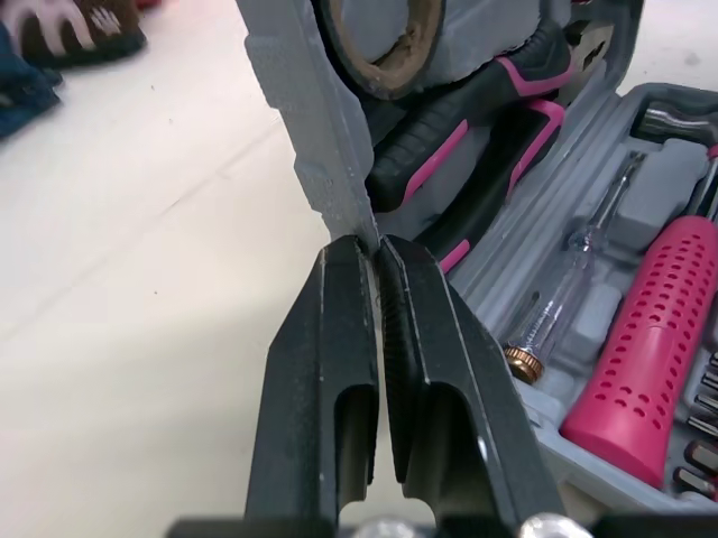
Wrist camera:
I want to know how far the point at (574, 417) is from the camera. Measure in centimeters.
Relative to the camera, the point at (574, 417) sits at a depth of 11.5 centimeters.
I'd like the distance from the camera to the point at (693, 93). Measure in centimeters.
The z-distance from the camera to the point at (693, 93) is 18.3 centimeters.
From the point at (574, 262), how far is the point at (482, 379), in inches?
The vector from the point at (574, 262) to the point at (482, 379) has a length of 4.4 inches.
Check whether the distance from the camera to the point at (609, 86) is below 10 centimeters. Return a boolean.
false
